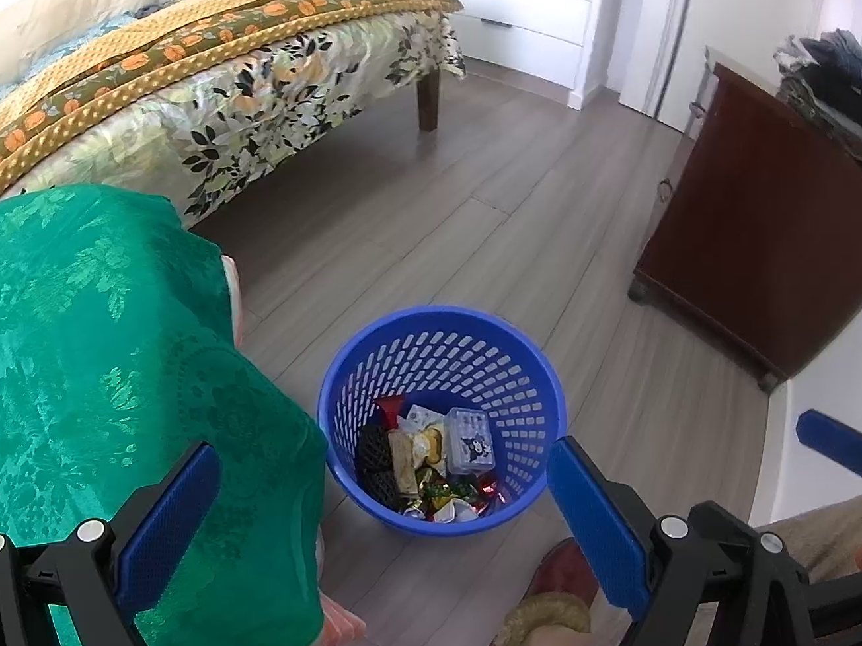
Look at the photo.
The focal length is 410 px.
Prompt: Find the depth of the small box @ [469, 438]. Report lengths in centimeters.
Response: 54.4 centimeters or so.

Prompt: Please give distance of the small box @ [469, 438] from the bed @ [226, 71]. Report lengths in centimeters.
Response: The distance is about 71.7 centimeters.

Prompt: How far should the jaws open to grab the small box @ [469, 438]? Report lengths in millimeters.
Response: Best guess: 71 millimeters.

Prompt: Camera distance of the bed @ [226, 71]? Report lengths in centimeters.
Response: I'd estimate 55.3 centimeters.

